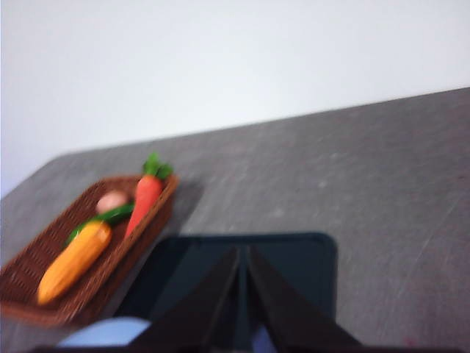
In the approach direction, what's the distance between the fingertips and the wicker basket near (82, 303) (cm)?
That'd be 20.8 centimetres.
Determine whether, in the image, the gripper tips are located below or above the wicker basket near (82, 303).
In the image, the gripper tips are above the wicker basket near (82, 303).
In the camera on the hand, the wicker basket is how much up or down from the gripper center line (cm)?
Just 21.1 centimetres down.
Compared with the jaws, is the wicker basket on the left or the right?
The wicker basket? left.
